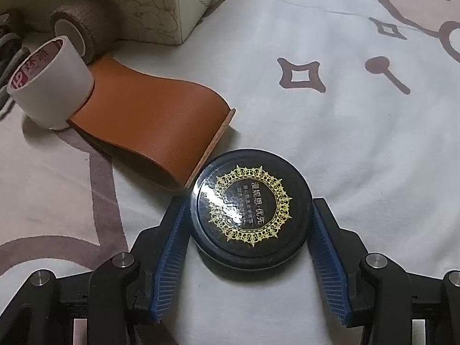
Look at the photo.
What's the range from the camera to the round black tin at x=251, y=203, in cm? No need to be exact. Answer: 10 cm, roughly.
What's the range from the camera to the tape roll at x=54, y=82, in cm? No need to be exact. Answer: 11 cm, roughly.
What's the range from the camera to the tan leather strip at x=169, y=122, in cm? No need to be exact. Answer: 11 cm, roughly.
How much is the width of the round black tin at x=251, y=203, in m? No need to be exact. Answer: Looks like 0.04 m.
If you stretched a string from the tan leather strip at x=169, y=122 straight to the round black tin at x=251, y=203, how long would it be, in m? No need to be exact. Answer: They're about 0.04 m apart.
